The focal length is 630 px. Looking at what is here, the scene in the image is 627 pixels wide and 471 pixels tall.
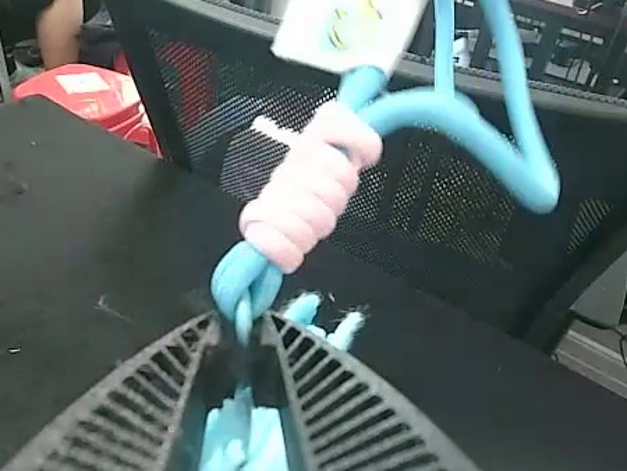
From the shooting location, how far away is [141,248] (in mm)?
490

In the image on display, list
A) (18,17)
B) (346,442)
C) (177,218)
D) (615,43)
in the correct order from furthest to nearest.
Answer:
(18,17) → (615,43) → (177,218) → (346,442)

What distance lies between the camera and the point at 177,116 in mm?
563

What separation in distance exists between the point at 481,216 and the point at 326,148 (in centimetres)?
34.9

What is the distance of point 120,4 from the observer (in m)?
0.494

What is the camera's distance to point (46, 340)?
41.2 cm

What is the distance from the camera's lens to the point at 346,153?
0.160 m

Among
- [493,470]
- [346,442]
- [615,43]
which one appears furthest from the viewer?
[615,43]

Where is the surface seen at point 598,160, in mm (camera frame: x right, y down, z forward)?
(186, -49, 415)

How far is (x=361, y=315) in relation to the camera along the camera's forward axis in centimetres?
46.6

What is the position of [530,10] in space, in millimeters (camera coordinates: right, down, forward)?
(380, -396, 1106)

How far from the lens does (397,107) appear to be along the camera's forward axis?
6.58 inches

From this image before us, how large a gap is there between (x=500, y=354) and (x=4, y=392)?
0.328m

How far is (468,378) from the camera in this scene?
43.3 cm

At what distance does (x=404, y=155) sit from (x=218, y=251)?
6.50 inches

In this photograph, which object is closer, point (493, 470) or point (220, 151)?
point (493, 470)

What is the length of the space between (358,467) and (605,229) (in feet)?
1.374

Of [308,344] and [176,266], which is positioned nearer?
[308,344]

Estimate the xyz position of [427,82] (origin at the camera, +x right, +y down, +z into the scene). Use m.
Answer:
(0.074, -0.099, 0.407)

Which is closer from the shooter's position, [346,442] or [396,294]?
[346,442]

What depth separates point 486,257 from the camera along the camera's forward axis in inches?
19.91

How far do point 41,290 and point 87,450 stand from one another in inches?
15.30

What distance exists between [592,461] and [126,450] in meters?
0.378
